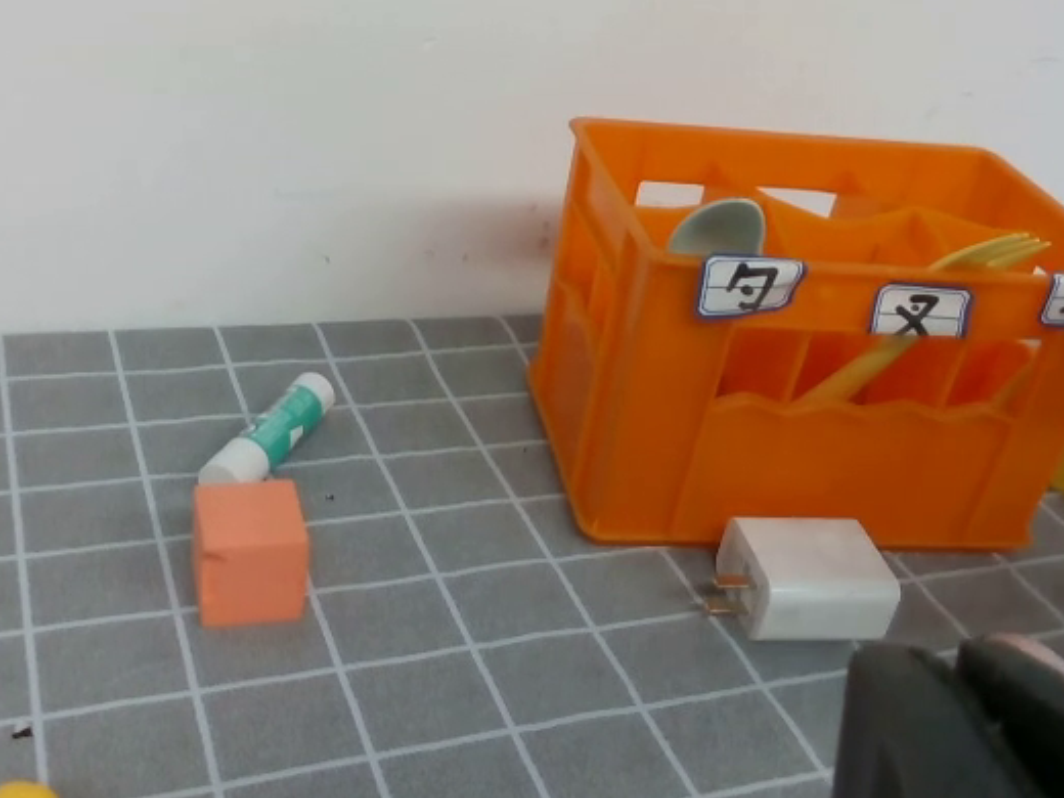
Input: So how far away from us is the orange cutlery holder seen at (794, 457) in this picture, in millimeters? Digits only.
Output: 495
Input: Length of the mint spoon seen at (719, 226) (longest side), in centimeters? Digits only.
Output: 3.2
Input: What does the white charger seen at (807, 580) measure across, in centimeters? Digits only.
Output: 6.7
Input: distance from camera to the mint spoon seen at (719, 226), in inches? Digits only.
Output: 17.6
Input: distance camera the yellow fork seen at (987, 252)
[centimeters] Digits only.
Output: 46.2
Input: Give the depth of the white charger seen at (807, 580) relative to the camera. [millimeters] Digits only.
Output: 461
